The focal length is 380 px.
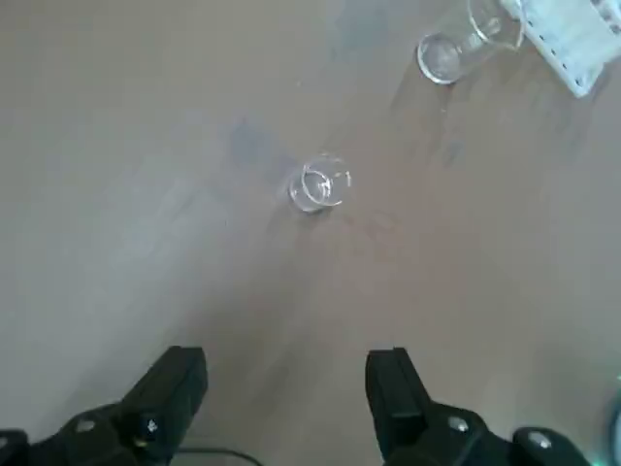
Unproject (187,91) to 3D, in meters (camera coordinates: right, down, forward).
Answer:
(-0.127, -0.146, 0.376)

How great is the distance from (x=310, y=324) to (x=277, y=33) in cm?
32.1

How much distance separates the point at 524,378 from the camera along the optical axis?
48.6 cm

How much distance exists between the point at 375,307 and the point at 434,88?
0.941ft

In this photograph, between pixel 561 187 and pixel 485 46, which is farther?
pixel 561 187

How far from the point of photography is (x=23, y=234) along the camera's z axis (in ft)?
1.055

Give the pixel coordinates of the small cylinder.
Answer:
[320,183]

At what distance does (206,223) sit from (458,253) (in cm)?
30.5

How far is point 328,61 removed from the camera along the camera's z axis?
0.431 metres

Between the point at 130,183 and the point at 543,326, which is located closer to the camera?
the point at 130,183

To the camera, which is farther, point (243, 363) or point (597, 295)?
point (597, 295)

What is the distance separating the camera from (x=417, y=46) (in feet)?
1.554

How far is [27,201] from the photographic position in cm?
32.4

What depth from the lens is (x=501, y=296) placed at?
19.08 inches

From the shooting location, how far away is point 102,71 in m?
0.352

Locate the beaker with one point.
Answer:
(456, 51)

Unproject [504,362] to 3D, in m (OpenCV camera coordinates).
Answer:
(0.244, 0.161, 0.477)

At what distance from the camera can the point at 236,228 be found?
381mm

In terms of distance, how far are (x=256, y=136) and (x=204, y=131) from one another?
0.053 meters

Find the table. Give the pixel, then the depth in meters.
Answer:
(147, 195), 0.356 meters
